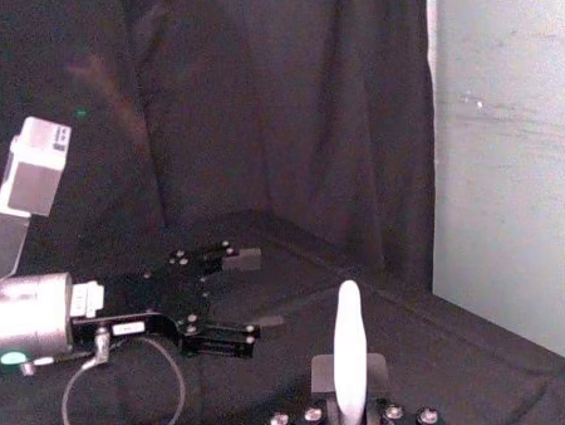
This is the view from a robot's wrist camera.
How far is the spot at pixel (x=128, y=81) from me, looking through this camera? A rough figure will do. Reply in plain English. The depth is 75 centimetres.
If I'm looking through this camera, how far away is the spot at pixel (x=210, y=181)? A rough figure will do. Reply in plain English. 87 centimetres or so.
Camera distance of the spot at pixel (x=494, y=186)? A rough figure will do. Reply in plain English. About 82 centimetres.
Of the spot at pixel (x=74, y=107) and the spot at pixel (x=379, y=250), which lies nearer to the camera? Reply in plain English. The spot at pixel (x=74, y=107) is closer to the camera.
